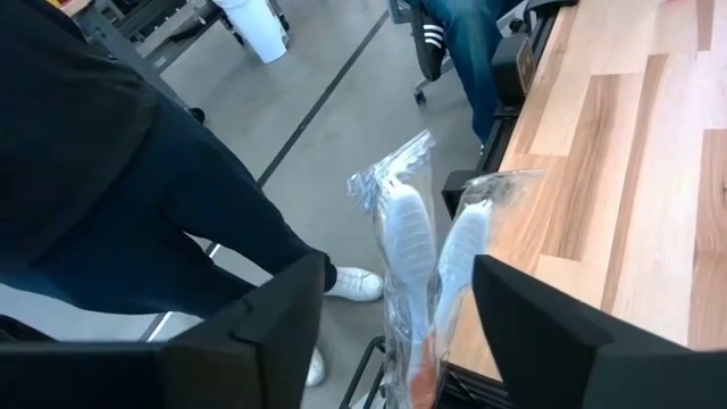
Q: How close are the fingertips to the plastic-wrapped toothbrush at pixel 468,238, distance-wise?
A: approximately 1.2 in
